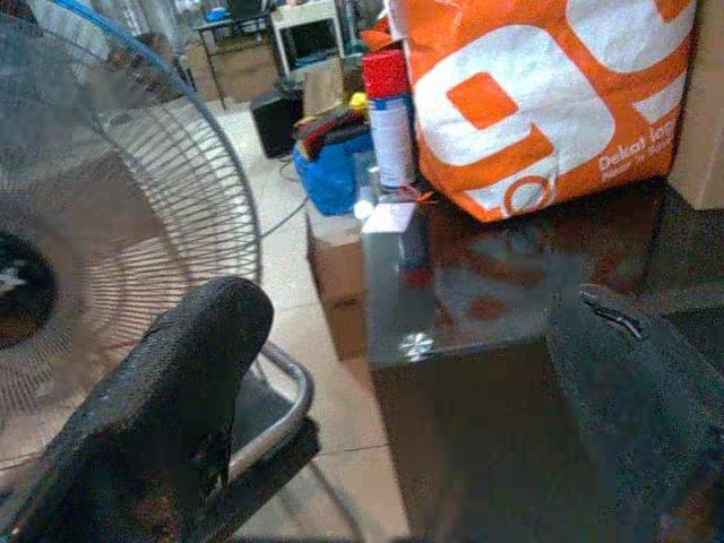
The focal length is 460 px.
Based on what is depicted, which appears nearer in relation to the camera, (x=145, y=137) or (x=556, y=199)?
(x=145, y=137)

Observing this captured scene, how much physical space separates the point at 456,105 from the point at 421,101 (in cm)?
5.5

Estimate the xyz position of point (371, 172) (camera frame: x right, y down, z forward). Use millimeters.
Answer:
(9, -158, 692)

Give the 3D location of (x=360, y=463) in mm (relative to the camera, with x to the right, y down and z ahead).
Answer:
(-10, 367, 893)

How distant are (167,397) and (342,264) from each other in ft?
3.212

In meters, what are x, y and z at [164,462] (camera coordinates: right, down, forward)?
(-0.029, 0.027, 0.065)

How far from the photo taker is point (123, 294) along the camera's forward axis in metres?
0.409

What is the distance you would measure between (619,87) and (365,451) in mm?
757

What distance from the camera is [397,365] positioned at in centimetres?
39.7

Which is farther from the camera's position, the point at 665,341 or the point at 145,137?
the point at 145,137

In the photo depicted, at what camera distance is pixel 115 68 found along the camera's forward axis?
1.070 feet

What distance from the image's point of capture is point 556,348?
0.095 meters

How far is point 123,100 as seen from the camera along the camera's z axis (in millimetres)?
340

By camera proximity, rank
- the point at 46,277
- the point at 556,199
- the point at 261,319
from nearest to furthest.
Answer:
1. the point at 261,319
2. the point at 46,277
3. the point at 556,199

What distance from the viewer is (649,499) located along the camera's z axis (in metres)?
0.068

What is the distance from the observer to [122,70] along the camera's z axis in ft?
1.073

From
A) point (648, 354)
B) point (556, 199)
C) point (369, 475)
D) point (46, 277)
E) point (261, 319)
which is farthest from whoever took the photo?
point (369, 475)

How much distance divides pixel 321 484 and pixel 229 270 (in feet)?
1.985

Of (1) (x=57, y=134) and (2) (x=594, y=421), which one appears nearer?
(2) (x=594, y=421)

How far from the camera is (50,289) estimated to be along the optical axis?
388mm

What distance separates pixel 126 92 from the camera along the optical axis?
0.337 meters

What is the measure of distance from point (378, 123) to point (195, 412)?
22.09 inches

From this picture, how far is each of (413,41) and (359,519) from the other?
76.3 cm
